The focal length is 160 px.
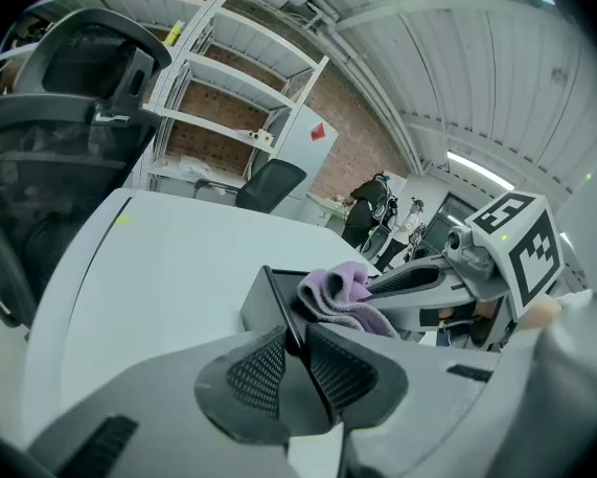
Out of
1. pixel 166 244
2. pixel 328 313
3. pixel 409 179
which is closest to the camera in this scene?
pixel 328 313

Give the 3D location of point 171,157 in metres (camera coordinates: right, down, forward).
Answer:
(-1.272, -0.847, 1.250)

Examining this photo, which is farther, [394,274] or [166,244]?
[166,244]

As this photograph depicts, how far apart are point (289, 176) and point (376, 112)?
2.632 m

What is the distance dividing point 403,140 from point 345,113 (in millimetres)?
1409

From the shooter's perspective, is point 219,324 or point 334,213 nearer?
point 219,324

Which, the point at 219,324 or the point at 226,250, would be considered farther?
the point at 226,250

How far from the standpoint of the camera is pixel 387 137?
269.9 centimetres

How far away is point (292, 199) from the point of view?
5.813 feet

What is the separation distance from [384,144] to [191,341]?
12.601ft

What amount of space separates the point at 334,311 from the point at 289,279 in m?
0.055

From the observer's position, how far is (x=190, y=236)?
0.252 m

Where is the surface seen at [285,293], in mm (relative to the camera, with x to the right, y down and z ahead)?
(-12, 50, 140)

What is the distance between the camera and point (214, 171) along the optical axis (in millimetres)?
1496

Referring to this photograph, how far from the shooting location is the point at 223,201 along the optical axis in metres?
1.527

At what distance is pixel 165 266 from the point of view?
178 millimetres

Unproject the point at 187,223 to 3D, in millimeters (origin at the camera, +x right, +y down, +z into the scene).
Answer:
(-223, -34, 279)

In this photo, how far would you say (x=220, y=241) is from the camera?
28.8 cm

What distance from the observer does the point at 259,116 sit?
1.569 m

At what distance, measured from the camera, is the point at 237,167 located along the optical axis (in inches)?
71.49

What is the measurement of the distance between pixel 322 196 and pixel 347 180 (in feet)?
2.019

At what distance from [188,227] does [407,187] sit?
5.020m

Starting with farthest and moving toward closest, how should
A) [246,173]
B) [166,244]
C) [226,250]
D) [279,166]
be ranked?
[246,173] > [279,166] > [226,250] > [166,244]
